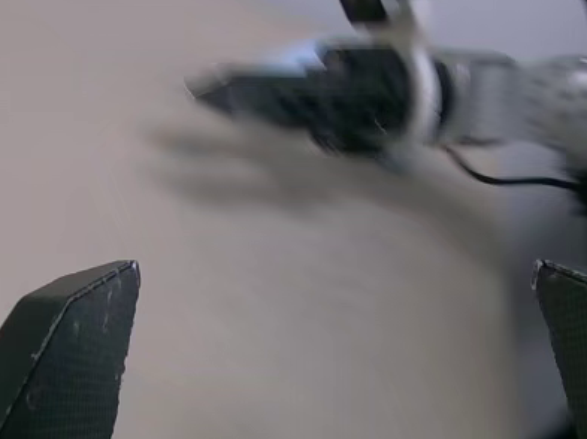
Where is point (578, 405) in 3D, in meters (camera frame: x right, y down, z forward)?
(0.043, 0.028, 0.089)

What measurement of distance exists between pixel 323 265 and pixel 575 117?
172mm

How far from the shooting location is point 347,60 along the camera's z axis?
1.079ft

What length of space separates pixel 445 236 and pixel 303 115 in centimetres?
14.3

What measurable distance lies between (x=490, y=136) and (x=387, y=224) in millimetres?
85

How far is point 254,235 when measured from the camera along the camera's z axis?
0.322 m

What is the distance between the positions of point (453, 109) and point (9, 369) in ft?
1.058

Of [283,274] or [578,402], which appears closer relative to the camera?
[578,402]

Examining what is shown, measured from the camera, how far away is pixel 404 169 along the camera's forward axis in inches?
18.55

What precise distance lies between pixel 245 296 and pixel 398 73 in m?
0.148

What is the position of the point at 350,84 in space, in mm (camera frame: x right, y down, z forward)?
(31, -75, 327)

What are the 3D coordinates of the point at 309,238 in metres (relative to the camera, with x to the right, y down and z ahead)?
(0.009, 0.011, 0.340)

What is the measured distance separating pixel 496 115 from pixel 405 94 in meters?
0.067

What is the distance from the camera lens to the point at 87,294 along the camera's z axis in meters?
0.079

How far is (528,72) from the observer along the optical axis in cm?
35.0

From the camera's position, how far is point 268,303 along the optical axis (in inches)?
10.89

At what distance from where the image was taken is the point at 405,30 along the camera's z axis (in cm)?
31.7

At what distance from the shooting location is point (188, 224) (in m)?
0.307

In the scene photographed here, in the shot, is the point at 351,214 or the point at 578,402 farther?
the point at 351,214

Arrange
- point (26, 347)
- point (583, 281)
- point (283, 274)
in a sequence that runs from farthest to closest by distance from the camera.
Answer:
point (283, 274) → point (583, 281) → point (26, 347)

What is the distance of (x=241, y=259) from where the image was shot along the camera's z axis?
0.299 metres

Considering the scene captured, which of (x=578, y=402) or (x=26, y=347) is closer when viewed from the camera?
(x=26, y=347)

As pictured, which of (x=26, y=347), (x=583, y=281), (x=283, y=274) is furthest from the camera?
(x=283, y=274)
